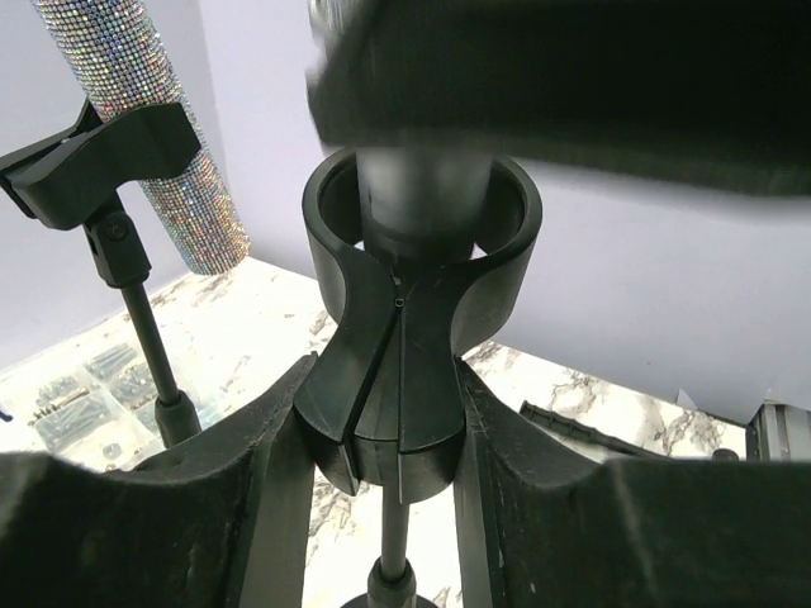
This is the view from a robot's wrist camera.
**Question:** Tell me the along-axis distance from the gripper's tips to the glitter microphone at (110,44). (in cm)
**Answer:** Roughly 13.9 cm.

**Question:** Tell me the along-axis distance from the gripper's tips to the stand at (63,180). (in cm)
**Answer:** Roughly 9.5 cm.

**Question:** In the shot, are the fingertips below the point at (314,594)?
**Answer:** No.

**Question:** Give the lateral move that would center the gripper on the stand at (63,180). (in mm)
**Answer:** Left by 140 mm.

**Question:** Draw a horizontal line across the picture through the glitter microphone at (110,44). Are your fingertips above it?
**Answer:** No.

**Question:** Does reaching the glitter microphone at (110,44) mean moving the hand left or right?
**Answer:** Left.

